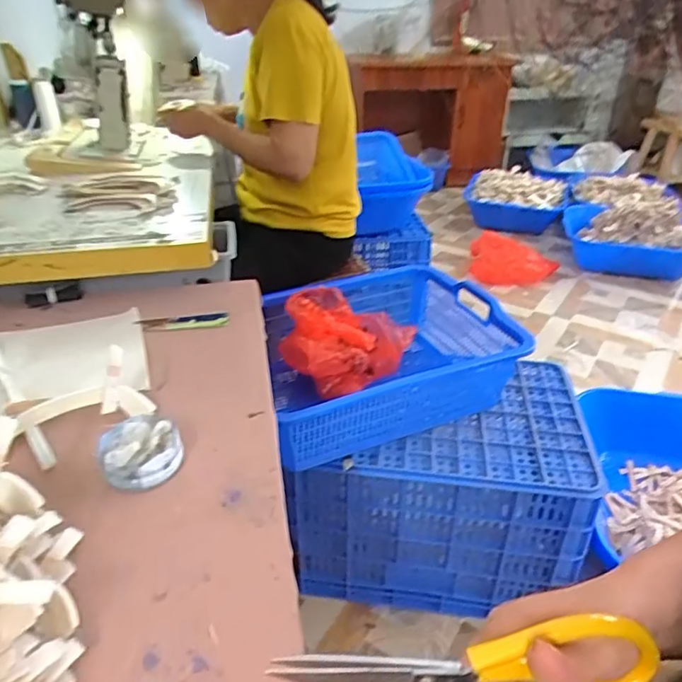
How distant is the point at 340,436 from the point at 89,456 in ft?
1.53

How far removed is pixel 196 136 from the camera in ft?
3.74

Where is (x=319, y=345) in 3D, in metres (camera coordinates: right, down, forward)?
(-0.040, 0.008, 1.024)

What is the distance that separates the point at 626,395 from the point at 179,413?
123.0 cm

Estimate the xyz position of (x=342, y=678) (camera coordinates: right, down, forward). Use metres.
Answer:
(0.001, 0.153, 0.251)

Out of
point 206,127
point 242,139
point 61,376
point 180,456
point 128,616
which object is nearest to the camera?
point 128,616

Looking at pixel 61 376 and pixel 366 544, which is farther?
pixel 366 544

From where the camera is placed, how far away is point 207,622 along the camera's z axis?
38.3 cm

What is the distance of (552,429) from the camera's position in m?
1.05

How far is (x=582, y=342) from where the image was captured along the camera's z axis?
6.404 ft

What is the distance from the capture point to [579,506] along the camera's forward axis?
3.075 feet

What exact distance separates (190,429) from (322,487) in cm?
51.0

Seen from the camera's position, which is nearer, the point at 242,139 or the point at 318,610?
the point at 242,139

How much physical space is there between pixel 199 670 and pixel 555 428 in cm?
86.0

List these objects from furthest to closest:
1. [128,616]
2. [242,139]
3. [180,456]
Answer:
[242,139], [180,456], [128,616]

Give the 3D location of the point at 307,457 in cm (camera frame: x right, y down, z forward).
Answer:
(-5.6, 19.3, 91.8)

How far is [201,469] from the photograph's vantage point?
504 mm

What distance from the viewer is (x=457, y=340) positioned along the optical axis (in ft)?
4.12

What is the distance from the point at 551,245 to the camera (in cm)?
258.4

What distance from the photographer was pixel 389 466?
97.5cm

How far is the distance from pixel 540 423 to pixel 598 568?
0.35 m

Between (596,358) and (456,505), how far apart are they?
1138 millimetres

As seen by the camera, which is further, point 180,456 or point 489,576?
point 489,576
